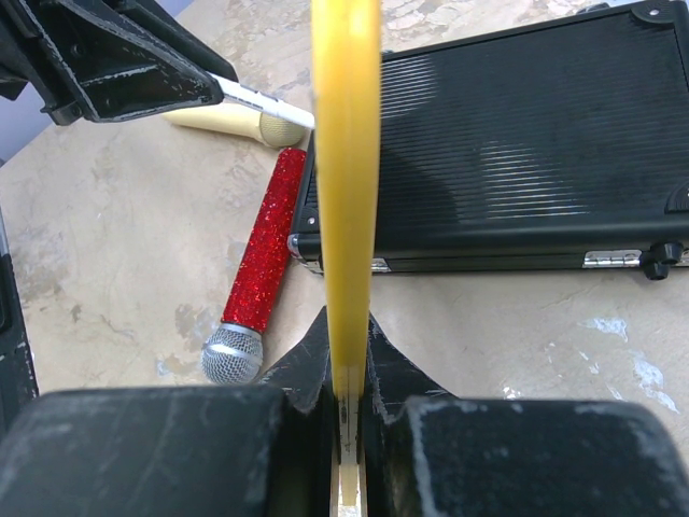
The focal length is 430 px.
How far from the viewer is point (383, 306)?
1.154 feet

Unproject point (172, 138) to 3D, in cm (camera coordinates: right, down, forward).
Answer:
(-24.0, -16.8, 55.9)

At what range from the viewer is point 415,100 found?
353mm

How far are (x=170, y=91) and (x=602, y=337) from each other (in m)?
0.31

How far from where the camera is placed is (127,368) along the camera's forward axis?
42.4cm

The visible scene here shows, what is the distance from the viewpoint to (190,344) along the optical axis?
0.41 m

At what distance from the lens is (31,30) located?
21.3 cm

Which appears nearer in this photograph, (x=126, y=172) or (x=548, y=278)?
(x=548, y=278)

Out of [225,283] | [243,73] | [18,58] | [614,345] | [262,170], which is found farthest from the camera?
[243,73]

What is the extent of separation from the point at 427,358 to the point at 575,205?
14.8 cm

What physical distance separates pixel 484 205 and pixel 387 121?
12.0cm

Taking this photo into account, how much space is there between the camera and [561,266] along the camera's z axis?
0.972 ft

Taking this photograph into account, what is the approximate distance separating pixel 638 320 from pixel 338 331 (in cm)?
28.1

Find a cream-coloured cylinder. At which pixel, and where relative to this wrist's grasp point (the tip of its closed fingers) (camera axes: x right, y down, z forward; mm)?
(242, 121), offset (-118, -174, 308)

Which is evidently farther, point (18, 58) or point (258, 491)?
point (18, 58)

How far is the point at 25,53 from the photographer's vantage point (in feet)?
0.72

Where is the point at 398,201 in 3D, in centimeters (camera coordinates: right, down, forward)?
(3.4, -4.7, 31.6)

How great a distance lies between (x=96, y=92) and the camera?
238 millimetres
